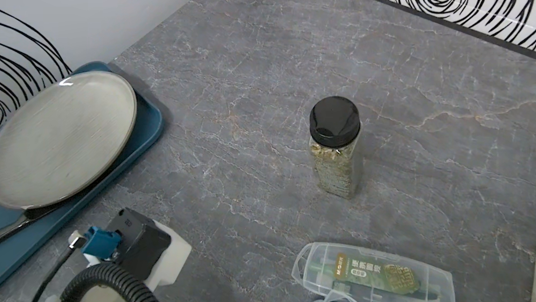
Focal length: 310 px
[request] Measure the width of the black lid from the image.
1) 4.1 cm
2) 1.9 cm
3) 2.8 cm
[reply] 1)
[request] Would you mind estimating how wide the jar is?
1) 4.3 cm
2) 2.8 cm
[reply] 1)
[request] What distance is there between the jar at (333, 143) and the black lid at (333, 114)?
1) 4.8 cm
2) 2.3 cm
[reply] 2)
